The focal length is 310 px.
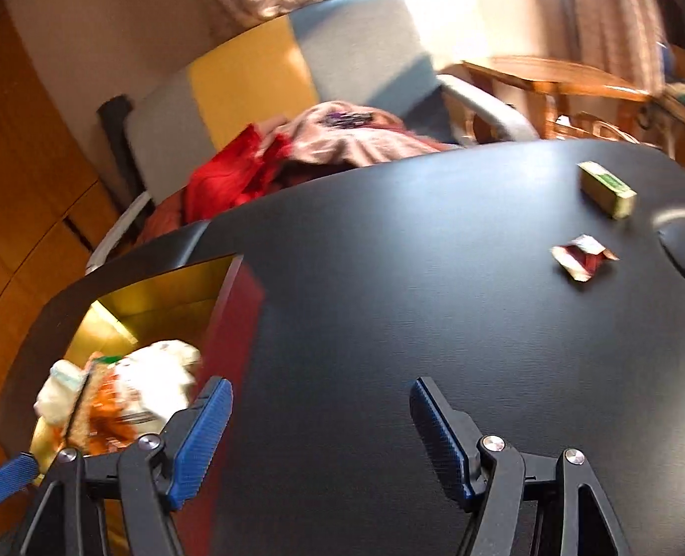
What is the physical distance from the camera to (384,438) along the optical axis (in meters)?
0.174

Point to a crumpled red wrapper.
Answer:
(582, 262)

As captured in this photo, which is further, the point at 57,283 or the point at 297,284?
the point at 57,283

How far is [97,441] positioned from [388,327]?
0.755 feet

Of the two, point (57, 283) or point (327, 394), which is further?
point (57, 283)

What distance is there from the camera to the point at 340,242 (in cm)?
32.9

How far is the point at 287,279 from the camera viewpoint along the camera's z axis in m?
0.311

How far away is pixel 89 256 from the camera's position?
111.0 centimetres

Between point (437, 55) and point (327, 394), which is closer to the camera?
point (327, 394)

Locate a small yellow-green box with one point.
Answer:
(607, 194)

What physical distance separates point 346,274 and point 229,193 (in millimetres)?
482

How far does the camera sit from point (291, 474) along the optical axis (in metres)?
0.170

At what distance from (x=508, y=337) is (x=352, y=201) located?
0.832 feet

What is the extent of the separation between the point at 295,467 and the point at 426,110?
0.945m

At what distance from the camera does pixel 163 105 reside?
835 mm

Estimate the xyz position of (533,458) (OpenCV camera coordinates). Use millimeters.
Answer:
(55, 49, 63)

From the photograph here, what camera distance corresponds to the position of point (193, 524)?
0.430 ft

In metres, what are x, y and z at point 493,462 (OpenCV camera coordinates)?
(0.040, 0.046, 0.061)

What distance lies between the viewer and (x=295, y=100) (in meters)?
0.819
